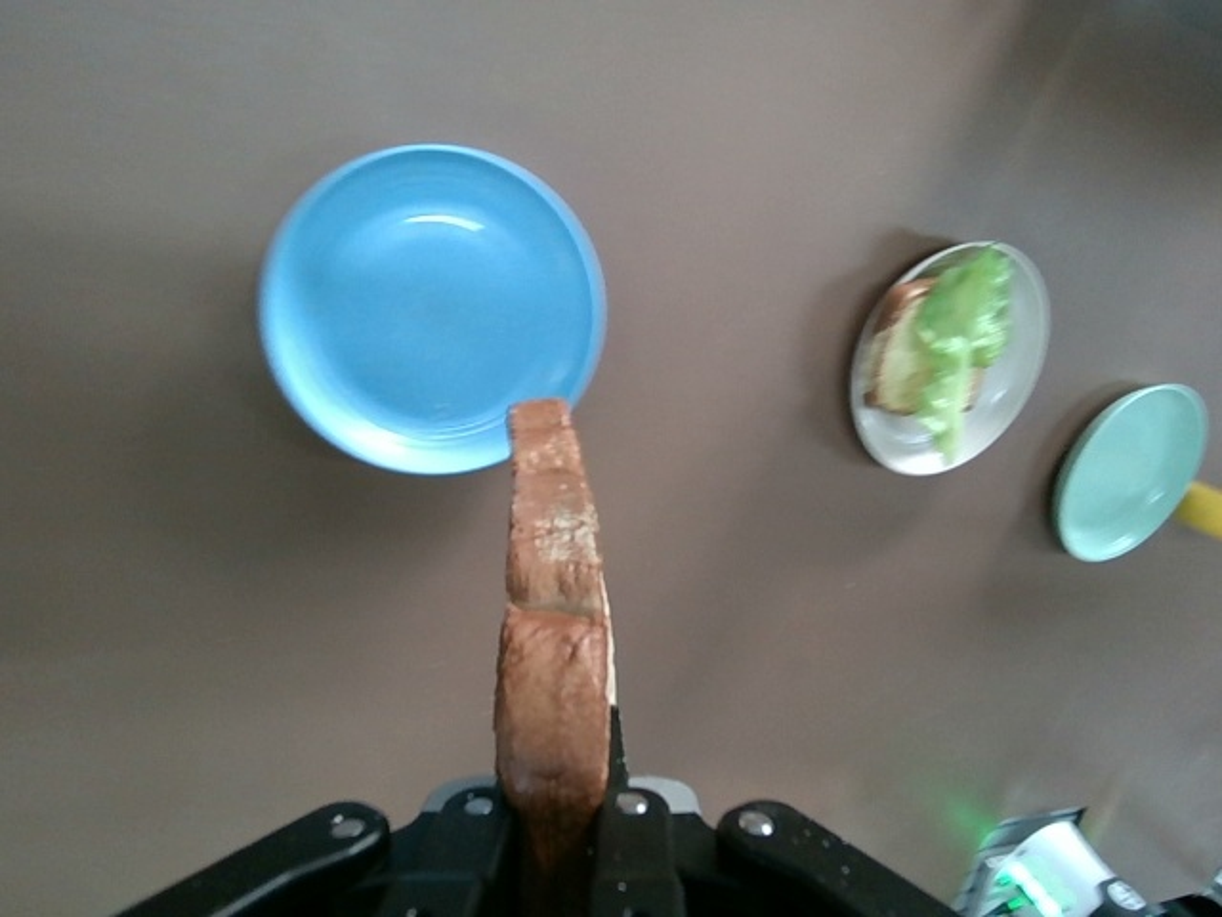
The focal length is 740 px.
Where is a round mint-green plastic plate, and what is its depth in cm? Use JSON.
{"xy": [1131, 474], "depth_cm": 78.7}
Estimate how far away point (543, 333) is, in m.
0.48
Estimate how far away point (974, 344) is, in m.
0.57
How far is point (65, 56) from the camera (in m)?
0.35
